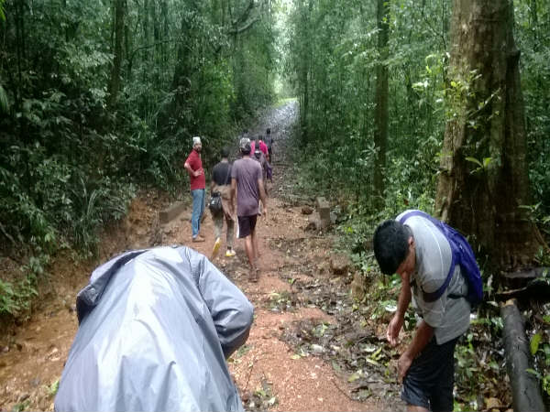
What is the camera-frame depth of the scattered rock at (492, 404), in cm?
350.8
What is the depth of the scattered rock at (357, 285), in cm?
610.2
